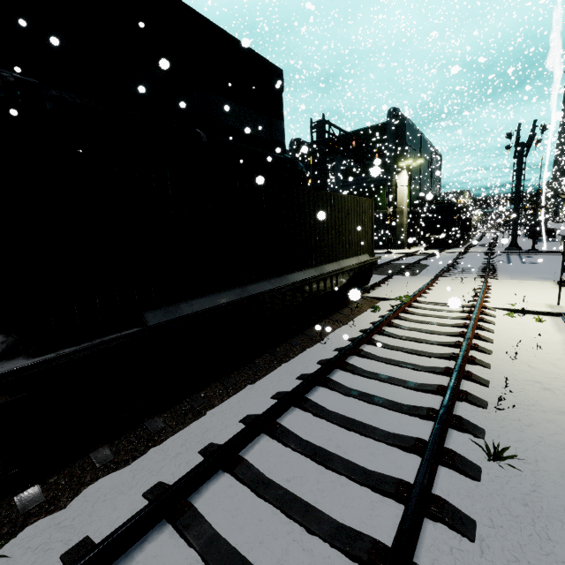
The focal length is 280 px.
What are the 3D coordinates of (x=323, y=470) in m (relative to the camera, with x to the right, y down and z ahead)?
(0.50, 2.30, 3.45)

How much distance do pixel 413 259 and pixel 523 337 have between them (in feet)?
62.7

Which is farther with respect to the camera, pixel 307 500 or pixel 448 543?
pixel 307 500

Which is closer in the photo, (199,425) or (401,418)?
(401,418)

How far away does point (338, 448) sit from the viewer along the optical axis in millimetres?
3766

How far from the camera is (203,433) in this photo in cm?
424

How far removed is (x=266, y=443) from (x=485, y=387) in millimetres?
3964

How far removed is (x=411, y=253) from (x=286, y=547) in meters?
29.0

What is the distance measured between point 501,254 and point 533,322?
20.2 m

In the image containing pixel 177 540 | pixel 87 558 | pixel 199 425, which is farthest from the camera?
pixel 199 425

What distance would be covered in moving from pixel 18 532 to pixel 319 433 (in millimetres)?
3541

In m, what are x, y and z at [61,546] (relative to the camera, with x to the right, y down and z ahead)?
(-2.18, 2.59, 2.78)

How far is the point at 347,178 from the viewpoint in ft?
122

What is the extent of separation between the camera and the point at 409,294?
38.5 feet

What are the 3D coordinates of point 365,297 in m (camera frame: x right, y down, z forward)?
(3.45, 0.61, 11.81)

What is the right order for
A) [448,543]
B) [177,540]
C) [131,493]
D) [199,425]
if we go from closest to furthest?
[448,543], [177,540], [131,493], [199,425]

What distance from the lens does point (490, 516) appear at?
2.79m

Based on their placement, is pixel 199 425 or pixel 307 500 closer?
pixel 307 500

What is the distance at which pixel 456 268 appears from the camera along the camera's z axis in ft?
59.2

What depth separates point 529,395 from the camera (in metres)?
4.79

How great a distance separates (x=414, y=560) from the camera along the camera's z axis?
2424mm

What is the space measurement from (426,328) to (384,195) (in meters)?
30.6

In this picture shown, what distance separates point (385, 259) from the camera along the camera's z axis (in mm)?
27625
